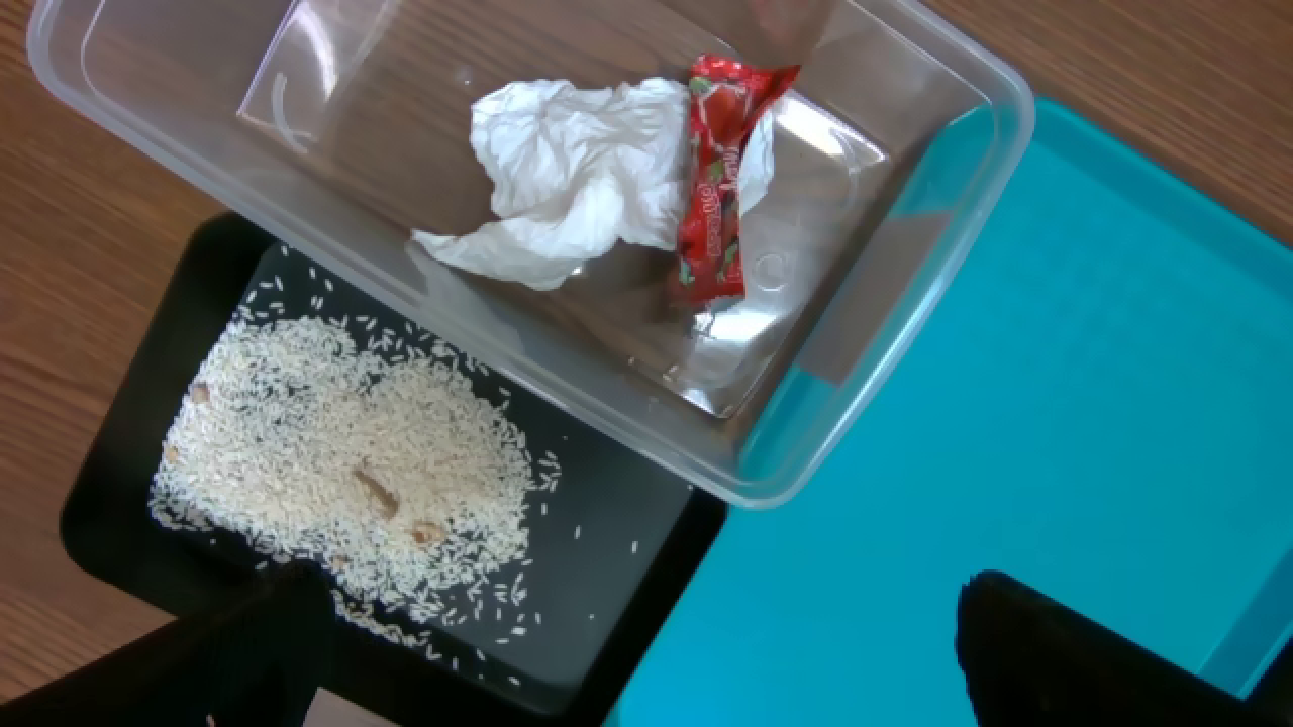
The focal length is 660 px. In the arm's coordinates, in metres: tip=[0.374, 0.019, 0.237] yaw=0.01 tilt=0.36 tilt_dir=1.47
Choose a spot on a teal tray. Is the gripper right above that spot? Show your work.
Teal tray: at (1061, 455)
Where the gripper would land: (631, 412)
Offset right in the picture ≈ 0.229 m
Offset up in the picture ≈ -0.037 m
Picture right, in the arm's axes = (cos(yaw), sin(yaw)) = (cos(0.01), sin(0.01)) = (1.000, 0.010)
Picture up, in the arm's axes = (-sin(yaw), cos(yaw)) = (-0.010, 1.000)
Move = offset right × picture right + offset up × picture up = 0.229 × (1.000, 0.010) + (-0.037) × (-0.010, 1.000) = (0.229, -0.035) m
Goal = tip + move = (0.374, 0.019) + (0.229, -0.035) = (0.603, -0.016) m
Distance to move = √(0.229² + (-0.035)²) = 0.232 m
Lined up (within 0.02 m)? 0.232 ≥ 0.02, so no
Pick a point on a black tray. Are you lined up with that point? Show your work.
Black tray: at (621, 497)
Where the gripper would land: (631, 412)
Offset right in the picture ≈ -0.004 m
Offset up in the picture ≈ -0.060 m
Picture right, in the arm's axes = (cos(yaw), sin(yaw)) = (cos(0.01), sin(0.01)) = (1.000, 0.010)
Picture up, in the arm's axes = (-sin(yaw), cos(yaw)) = (-0.010, 1.000)
Move = offset right × picture right + offset up × picture up = -0.004 × (1.000, 0.010) + (-0.060) × (-0.010, 1.000) = (-0.003, -0.060) m
Goal = tip + move = (0.374, 0.019) + (-0.003, -0.060) = (0.371, -0.041) m
Distance to move = √((-0.003)² + (-0.060)²) = 0.060 m
Lined up (within 0.02 m)? 0.060 ≥ 0.02, so no
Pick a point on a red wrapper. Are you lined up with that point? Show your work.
Red wrapper: at (738, 89)
Where the gripper would land: (631, 412)
Offset right in the picture ≈ 0.049 m
Offset up in the picture ≈ 0.140 m
Picture right, in the arm's axes = (cos(yaw), sin(yaw)) = (cos(0.01), sin(0.01)) = (1.000, 0.010)
Picture up, in the arm's axes = (-sin(yaw), cos(yaw)) = (-0.010, 1.000)
Move = offset right × picture right + offset up × picture up = 0.049 × (1.000, 0.010) + 0.140 × (-0.010, 1.000) = (0.048, 0.140) m
Goal = tip + move = (0.374, 0.019) + (0.048, 0.140) = (0.422, 0.159) m
Distance to move = √(0.048² + 0.140²) = 0.148 m
Lined up (within 0.02 m)? 0.148 ≥ 0.02, so no
